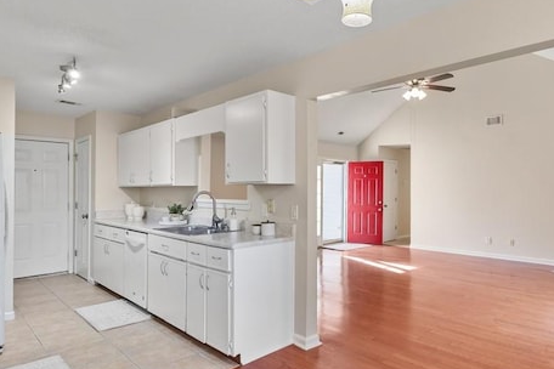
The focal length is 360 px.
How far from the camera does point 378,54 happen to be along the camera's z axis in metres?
2.48

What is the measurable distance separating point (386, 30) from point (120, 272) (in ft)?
12.2

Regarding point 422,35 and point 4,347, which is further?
point 4,347

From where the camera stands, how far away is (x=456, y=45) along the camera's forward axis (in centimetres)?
207

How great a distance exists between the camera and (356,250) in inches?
298

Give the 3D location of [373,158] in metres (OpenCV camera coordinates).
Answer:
(2.43, -0.64, 8.87)

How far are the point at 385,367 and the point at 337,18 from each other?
96.5 inches

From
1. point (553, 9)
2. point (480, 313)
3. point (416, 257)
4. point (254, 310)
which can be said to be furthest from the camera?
point (416, 257)

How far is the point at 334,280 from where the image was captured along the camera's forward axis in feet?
16.8

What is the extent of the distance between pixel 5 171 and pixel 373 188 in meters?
6.98

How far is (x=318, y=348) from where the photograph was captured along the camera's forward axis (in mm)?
2911

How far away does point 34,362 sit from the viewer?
283cm

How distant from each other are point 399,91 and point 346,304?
5093 mm

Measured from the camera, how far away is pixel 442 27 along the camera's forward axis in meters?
2.14

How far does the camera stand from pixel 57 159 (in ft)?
18.4

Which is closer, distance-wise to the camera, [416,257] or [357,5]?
[357,5]

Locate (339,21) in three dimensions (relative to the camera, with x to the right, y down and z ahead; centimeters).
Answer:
(41, -106, 236)

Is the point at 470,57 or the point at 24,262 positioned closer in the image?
the point at 470,57

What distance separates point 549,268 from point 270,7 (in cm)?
598

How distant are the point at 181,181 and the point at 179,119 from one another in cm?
70

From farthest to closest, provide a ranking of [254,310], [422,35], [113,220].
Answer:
[113,220] > [254,310] > [422,35]

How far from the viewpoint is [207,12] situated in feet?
7.70

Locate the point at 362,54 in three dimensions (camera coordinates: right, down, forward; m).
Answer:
(0.62, -0.93, 2.59)
